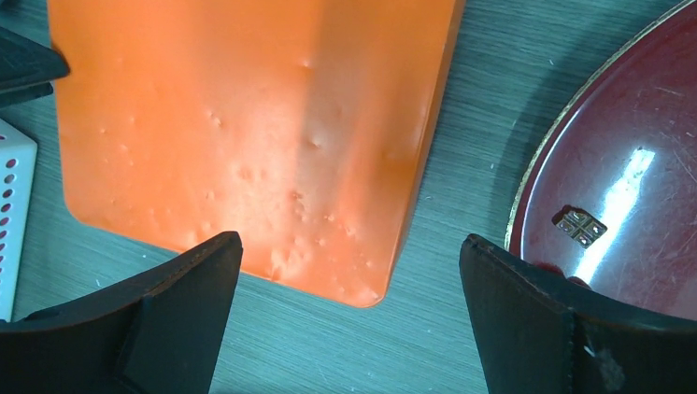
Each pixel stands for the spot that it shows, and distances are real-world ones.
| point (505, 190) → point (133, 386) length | 8 in |
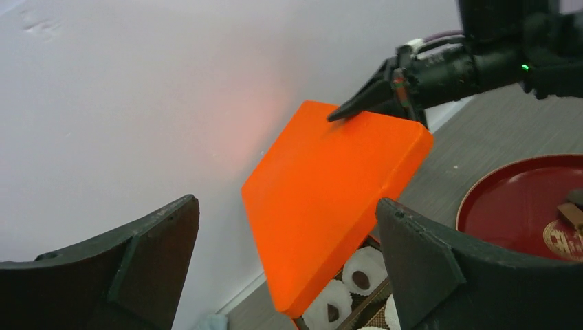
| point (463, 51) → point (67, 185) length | 21 in |
